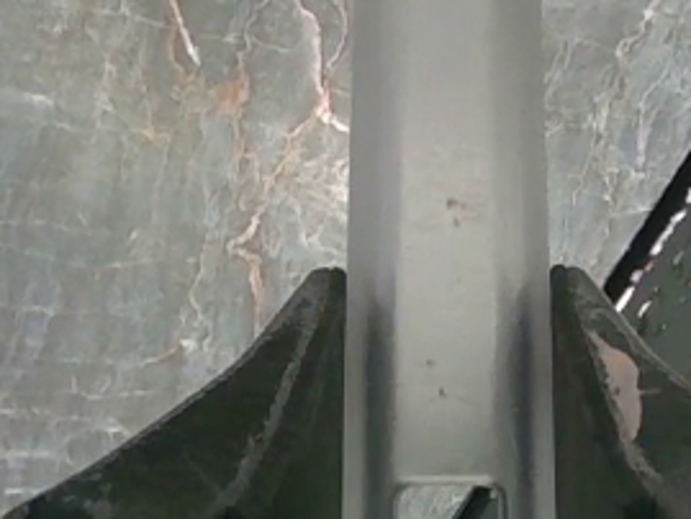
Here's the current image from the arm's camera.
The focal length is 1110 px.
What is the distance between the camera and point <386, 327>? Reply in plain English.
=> Its depth is about 13.1cm.
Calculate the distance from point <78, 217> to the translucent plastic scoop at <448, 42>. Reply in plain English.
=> Estimated: 20.7cm.
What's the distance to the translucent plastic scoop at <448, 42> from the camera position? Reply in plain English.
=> Somewhere near 13.8cm.
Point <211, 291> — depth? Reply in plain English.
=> Roughly 34.0cm from the viewpoint.
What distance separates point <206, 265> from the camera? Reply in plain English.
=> Its depth is about 33.6cm.
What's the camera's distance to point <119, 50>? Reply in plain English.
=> The camera is 30.7cm from point <119, 50>.
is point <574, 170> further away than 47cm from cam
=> no
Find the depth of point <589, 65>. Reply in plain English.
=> It's about 32.6cm away.
